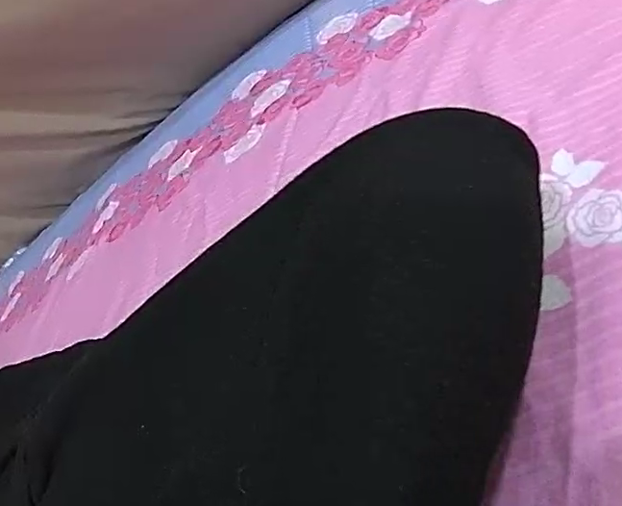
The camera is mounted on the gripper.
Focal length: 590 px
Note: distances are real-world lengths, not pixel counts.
How far would I have to move to get from the spot at <360, 107> to the spot at <24, 235> in a straight line?
53.8 cm

How far is the spot at <283, 88> from me, looking through this camera?
40.9 cm

Which object, the spot at <24, 235> or the spot at <417, 46>, has more distance to the camera?
The spot at <24, 235>

nearer the camera? the spot at <273, 131> or the spot at <360, 107>
The spot at <360, 107>

distance the spot at <417, 46> and the spot at <558, 164>
16.7 cm

How much distance separates the camera from the spot at <558, 164>?
17.9 cm

Distance of the spot at <529, 51> from the lens?
23.6 cm

